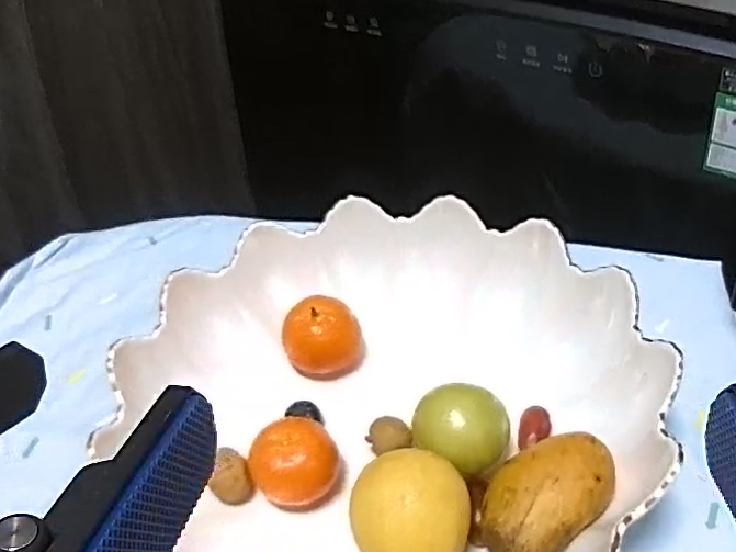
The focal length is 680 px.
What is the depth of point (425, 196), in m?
0.68
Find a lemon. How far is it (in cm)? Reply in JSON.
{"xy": [409, 498], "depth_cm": 26.3}
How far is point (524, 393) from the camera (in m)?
0.37
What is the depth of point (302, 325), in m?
0.37
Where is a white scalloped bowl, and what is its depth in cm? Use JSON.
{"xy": [452, 300], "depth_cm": 41.5}
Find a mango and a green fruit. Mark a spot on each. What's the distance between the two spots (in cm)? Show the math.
Mango: pixel (550, 488), depth ≈ 27.1 cm
Green fruit: pixel (459, 418), depth ≈ 30.6 cm
Difference in the image plane ≈ 4.5 cm
Depth difference = 30.6 - 27.1 = 3.5 cm
Distance = √(difference in the image plane² + depth difference²) = √(4.5² + 3.5²) = 5.7 cm
